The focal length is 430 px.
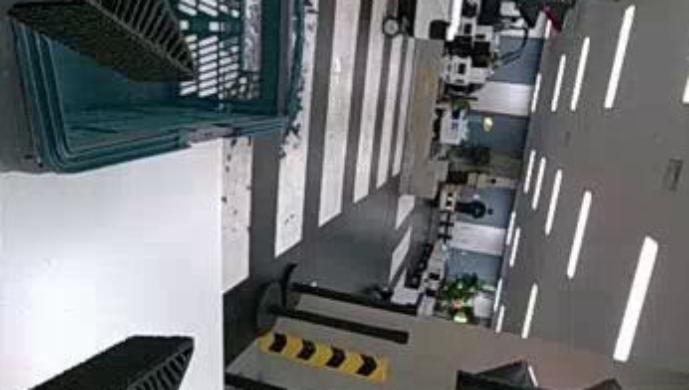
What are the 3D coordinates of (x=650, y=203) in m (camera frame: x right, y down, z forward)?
(2.793, 0.081, 3.822)

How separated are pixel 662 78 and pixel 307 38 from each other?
3540mm

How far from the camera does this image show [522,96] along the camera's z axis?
13.091 m

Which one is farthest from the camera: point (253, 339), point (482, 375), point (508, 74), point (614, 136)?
point (508, 74)

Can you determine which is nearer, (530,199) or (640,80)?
(640,80)

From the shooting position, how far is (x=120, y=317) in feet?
1.616

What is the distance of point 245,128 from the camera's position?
0.394m

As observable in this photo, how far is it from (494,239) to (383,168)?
950.1 centimetres

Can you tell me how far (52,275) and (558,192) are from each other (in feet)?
28.143

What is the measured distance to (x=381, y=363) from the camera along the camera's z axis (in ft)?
8.037

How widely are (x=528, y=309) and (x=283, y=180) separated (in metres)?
7.508

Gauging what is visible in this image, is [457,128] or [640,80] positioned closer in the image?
[640,80]

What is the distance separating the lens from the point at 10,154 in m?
0.213

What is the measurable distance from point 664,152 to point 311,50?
3220 millimetres

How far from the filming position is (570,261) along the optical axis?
6.052 metres

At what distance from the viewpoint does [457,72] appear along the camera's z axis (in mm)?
8800

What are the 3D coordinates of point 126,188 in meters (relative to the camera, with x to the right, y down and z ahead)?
(-0.236, -0.007, 0.475)

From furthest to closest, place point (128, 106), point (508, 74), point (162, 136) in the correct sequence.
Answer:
point (508, 74) > point (128, 106) > point (162, 136)

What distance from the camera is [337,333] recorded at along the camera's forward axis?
9.022ft

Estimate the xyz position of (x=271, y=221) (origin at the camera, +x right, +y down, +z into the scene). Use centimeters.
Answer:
(-42.8, 16.1, 258.1)

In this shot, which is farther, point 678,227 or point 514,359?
point 678,227

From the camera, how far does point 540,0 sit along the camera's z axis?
5.636 metres

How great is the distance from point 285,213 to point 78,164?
256.2cm
